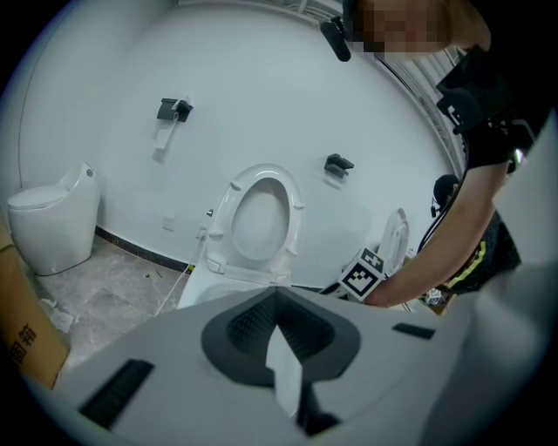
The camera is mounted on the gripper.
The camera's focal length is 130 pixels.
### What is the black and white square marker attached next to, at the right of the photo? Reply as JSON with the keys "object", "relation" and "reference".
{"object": "black and white square marker", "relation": "next to", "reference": "person's hand"}

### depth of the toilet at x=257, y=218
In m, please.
approx. 0.535 metres

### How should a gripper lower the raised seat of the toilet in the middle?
Hold the seat by its free upper edge and bring it down slowly so it doesn't slam.

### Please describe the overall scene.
A wide, fisheye view shows a room with white walls and a grey tiled floor, with white toilets standing along the wall. Dark holders are mounted on the wall, and part of a cardboard box is at the left edge. A person wearing dark gear leans in from the right, and another person in dark clothing is partly visible behind.

